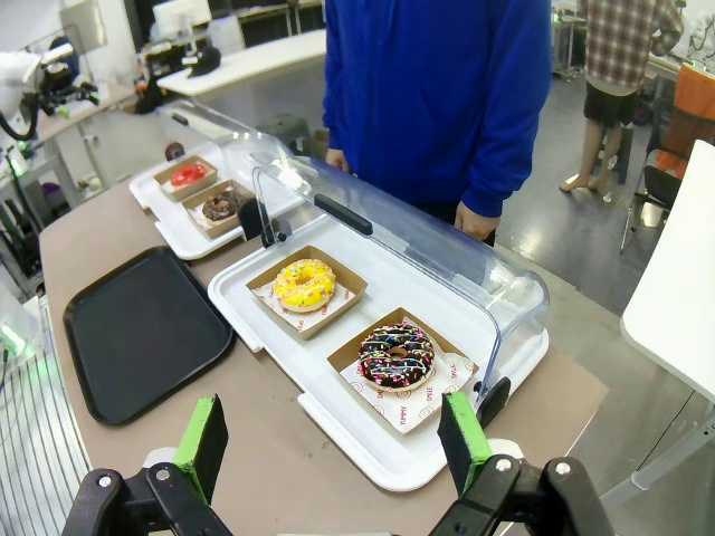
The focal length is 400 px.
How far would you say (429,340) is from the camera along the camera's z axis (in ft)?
1.62

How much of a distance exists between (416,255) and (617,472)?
1.23 metres

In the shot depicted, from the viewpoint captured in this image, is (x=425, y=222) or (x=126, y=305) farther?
(x=126, y=305)

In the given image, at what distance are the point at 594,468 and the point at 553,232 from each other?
4.224 feet

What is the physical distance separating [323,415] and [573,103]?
4.13 m

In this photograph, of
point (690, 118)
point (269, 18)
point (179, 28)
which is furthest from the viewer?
point (269, 18)

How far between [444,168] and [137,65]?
3.62 metres

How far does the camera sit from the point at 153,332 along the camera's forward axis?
0.59m

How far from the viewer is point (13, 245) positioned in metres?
1.80

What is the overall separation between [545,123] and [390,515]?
3428 millimetres

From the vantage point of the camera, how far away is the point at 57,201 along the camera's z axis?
206.5 centimetres

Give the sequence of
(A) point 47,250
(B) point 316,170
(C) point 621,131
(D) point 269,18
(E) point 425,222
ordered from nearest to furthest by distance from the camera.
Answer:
(E) point 425,222 < (B) point 316,170 < (A) point 47,250 < (C) point 621,131 < (D) point 269,18

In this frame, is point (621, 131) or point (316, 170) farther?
point (621, 131)

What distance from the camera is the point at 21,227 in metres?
1.88

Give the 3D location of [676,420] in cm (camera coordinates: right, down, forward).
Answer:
(118.9, 53.8, 109.7)

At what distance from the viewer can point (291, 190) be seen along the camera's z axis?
0.49 m

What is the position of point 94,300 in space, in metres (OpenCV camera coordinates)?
(-0.504, 0.047, 0.657)

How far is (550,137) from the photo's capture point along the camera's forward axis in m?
2.80

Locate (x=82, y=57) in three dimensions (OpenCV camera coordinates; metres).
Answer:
(-2.544, -2.019, 2.694)

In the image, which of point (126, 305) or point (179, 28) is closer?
point (126, 305)

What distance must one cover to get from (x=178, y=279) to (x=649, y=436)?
1.54m

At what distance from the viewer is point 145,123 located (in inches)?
112.79

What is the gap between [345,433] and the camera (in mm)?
427
